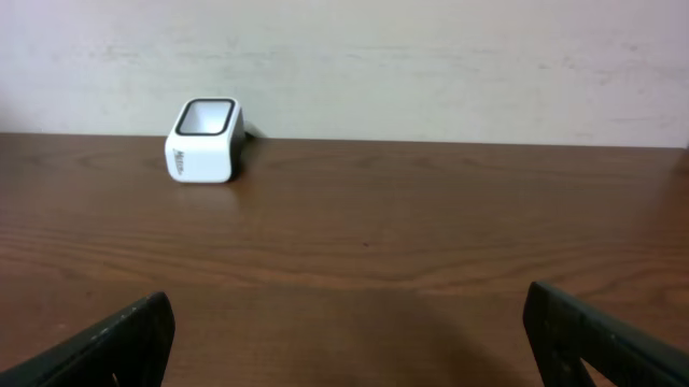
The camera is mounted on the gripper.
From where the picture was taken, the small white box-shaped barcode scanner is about 0.461 m away.
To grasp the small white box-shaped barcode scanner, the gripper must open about 0.100 m.
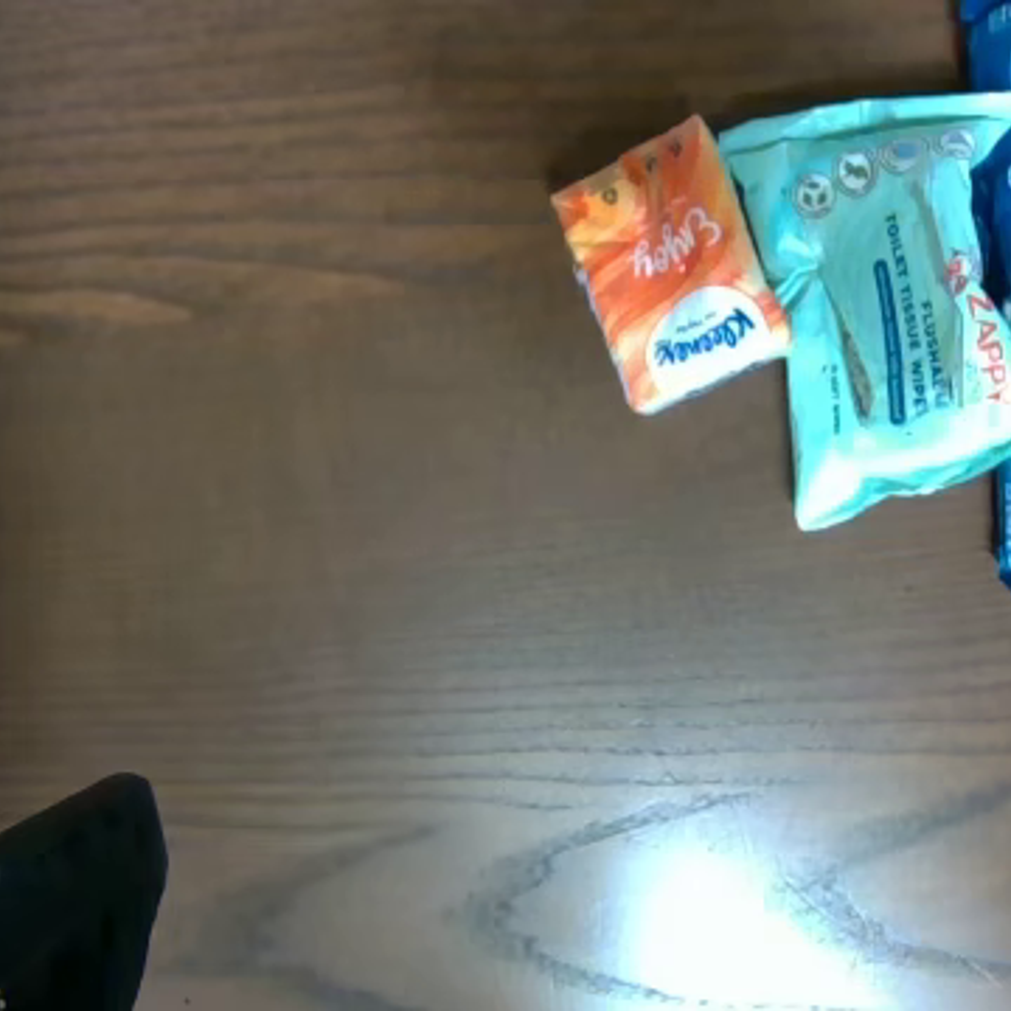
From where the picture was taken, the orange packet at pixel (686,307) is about 0.271 m away.
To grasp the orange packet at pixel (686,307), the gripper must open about 0.050 m.
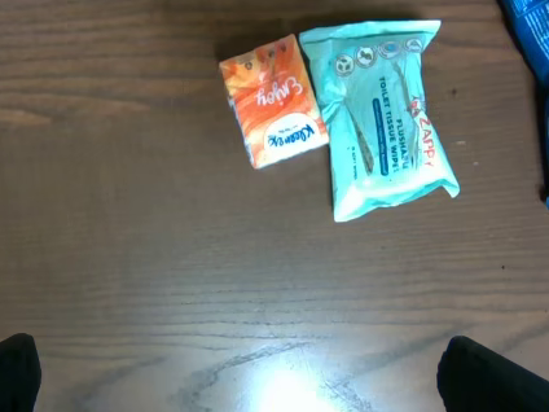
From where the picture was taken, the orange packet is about 0.270 m away.
